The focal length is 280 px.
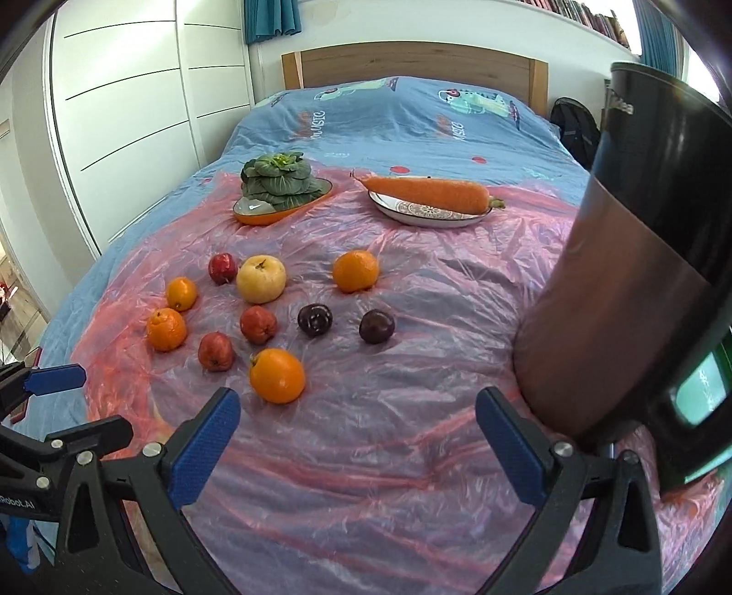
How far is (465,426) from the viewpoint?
16.8 centimetres

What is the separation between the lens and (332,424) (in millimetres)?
180

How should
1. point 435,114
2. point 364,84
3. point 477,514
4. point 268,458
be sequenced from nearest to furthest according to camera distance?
point 477,514 → point 268,458 → point 435,114 → point 364,84

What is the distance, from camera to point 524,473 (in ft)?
0.208

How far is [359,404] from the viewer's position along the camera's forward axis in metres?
0.188

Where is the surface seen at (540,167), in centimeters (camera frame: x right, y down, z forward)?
(53.8, -41.0, 62.4)

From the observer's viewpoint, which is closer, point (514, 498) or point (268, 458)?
point (514, 498)

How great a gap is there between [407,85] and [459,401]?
1.202 meters

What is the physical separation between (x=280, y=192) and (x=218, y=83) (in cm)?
140.7

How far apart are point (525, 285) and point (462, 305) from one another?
78mm

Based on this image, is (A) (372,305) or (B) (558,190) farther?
(B) (558,190)

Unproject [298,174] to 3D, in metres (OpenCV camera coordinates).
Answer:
(-0.095, -0.211, 0.405)

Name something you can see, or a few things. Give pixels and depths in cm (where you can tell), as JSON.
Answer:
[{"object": "crinkly pink plastic sheet", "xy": [389, 457], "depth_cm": 15.9}, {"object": "tall brown kettle", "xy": [641, 275]}, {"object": "round orange", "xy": [277, 375], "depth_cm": 18.4}]

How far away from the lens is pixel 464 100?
880 millimetres

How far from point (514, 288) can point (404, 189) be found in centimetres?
21.8

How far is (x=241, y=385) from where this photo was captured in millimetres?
205

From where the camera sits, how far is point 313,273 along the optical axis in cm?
29.7

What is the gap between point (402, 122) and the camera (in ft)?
2.743
